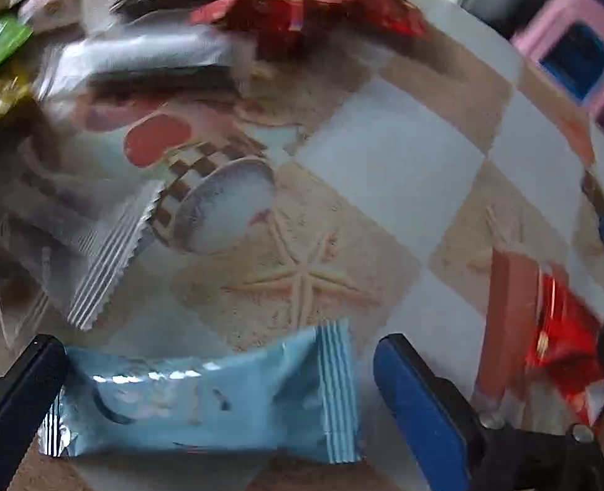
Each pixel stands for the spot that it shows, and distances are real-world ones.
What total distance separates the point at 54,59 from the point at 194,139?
7.2cm

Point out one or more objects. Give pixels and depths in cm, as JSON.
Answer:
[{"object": "light blue snack packet", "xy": [209, 399], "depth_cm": 8.7}, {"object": "silver packet", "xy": [110, 256], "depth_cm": 9.9}, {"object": "checked tablecloth", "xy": [383, 157], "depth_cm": 12.7}]

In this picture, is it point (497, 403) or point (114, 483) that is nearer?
point (114, 483)

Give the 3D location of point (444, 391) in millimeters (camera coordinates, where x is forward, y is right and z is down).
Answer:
(81, 35, 34)

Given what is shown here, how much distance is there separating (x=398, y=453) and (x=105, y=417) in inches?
3.20

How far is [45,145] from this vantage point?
10.6cm

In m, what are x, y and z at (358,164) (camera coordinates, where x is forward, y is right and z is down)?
(0.124, 0.019, -0.026)

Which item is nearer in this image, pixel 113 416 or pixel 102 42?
pixel 113 416

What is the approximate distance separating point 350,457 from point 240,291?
5.4cm

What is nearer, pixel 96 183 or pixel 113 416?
pixel 113 416

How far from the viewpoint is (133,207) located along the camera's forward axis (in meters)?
0.10

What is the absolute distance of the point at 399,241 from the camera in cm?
11.7

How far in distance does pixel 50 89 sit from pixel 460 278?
159mm

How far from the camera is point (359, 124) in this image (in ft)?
0.42

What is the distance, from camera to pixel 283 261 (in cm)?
10.8

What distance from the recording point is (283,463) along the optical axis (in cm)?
9.0

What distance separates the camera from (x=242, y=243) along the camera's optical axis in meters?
0.11

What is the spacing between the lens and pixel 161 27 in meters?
0.12
